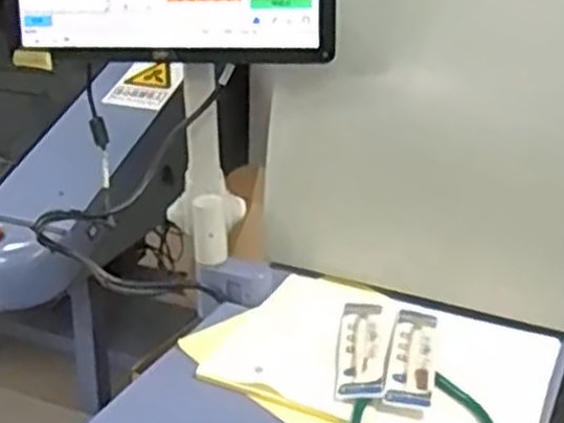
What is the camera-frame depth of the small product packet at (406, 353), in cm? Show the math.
Opposite edges: (417, 311), (406, 407)
True size across the line of sight ≈ 9.7 cm
Size in pixels = √((417 − 406)² + (407 − 311)²) = 97 px
Focal length ≈ 800 px
Depth = focal length × true size ÷ size in pixels = 800 × 9.7 ÷ 97 = 80.0 cm
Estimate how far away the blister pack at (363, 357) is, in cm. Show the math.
Opposite edges: (362, 303), (359, 399)
True size across the line of sight ≈ 9.9 cm
Size in pixels = √((362 − 359)² + (399 − 303)²) = 96 px
Depth = focal length × true size ÷ size in pixels = 800 × 9.9 ÷ 96 = 82.5 cm
